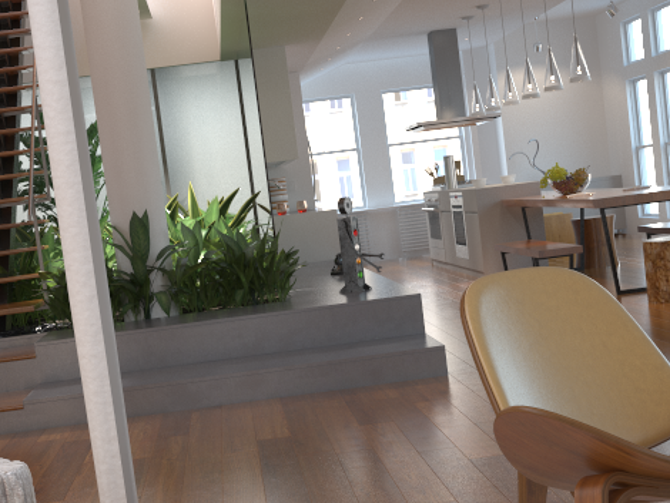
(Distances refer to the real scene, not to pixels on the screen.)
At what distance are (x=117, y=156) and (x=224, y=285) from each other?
0.97 meters

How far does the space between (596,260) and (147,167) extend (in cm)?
530

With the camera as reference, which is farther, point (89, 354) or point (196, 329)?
point (196, 329)

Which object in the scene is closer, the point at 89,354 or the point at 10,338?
the point at 89,354

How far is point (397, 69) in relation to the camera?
16270 millimetres

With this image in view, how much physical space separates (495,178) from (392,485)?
1247cm

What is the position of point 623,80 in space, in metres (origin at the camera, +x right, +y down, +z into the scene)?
(3.41, -2.01, 15.14)

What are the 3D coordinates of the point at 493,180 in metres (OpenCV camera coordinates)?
(2.04, -0.91, 16.35)

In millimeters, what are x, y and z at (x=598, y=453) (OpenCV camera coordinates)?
(505, 389, 2421)

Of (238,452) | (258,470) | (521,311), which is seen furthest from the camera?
(238,452)

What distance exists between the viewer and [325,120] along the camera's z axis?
53.6 feet

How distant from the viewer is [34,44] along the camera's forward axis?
3325mm

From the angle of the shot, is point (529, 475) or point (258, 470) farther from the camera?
point (258, 470)

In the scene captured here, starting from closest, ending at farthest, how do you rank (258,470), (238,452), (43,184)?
(258,470) < (238,452) < (43,184)

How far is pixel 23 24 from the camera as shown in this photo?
10318 millimetres

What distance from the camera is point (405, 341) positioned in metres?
6.62

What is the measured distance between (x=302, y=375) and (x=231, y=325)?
2.35ft

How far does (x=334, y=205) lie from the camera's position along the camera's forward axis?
16365mm

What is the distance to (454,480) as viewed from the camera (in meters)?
4.09

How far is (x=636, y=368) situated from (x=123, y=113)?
189 inches

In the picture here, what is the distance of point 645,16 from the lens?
14178mm

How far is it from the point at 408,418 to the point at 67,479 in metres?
1.42

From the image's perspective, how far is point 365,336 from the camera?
22.5ft
